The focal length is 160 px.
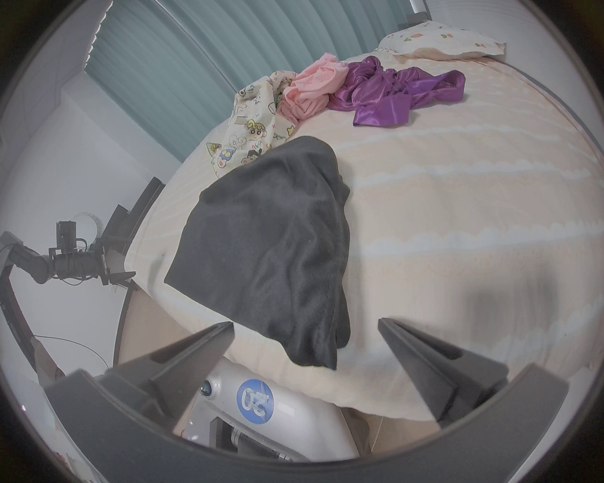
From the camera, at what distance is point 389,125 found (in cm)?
17.9

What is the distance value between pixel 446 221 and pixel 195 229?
1.058 feet

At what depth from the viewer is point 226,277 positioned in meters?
0.16

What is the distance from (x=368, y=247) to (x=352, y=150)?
5.42 inches

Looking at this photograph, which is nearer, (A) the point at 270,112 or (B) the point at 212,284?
(B) the point at 212,284

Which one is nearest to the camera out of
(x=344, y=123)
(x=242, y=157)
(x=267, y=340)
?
(x=267, y=340)

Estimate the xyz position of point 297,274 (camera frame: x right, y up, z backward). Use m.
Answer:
(-0.003, -0.020, -0.102)

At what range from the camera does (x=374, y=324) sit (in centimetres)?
9.7

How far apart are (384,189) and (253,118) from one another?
0.27 metres

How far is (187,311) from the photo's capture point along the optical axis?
0.20 metres

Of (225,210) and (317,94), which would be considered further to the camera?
(317,94)

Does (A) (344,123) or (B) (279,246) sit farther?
(A) (344,123)

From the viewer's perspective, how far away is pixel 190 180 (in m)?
0.55

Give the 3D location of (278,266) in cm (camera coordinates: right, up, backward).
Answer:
(-1.7, -1.8, -11.8)

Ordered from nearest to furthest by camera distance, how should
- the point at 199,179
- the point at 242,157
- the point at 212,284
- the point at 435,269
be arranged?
1. the point at 435,269
2. the point at 212,284
3. the point at 242,157
4. the point at 199,179

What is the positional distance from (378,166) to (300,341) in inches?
6.97

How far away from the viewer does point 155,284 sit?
0.29 meters

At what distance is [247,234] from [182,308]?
0.17 meters

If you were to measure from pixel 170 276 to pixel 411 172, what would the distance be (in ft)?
1.25

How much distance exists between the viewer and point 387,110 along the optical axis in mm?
167

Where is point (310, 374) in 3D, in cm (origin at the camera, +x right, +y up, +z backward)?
(0.7, -10.0, -10.3)

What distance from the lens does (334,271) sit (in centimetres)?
10.0

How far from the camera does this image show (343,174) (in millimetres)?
176
